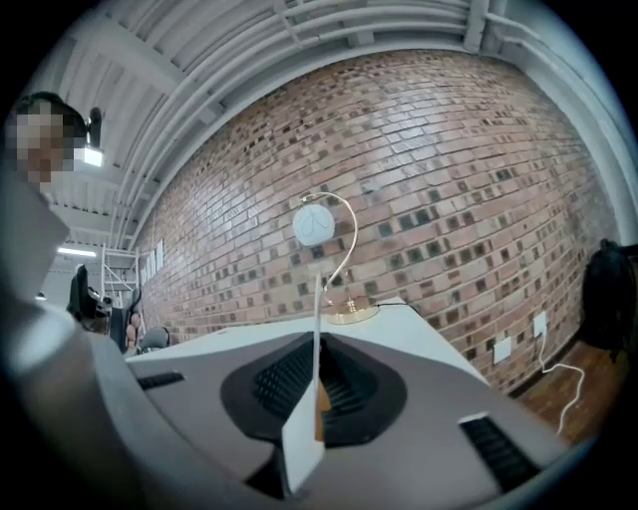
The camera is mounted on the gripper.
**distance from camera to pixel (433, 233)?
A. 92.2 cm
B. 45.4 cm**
B

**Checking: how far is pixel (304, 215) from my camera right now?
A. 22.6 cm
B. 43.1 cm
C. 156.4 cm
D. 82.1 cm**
B

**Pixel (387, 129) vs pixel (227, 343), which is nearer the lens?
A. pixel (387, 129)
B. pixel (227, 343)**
B

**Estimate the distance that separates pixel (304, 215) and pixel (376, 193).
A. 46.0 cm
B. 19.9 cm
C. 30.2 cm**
C

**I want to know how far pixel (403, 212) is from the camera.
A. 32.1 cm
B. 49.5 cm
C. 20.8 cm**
B

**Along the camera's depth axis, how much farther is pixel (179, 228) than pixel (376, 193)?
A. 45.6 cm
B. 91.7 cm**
A

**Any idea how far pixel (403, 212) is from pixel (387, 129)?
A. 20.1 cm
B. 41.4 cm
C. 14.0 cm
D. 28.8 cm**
B

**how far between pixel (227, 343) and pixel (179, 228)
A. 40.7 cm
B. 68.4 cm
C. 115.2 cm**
C

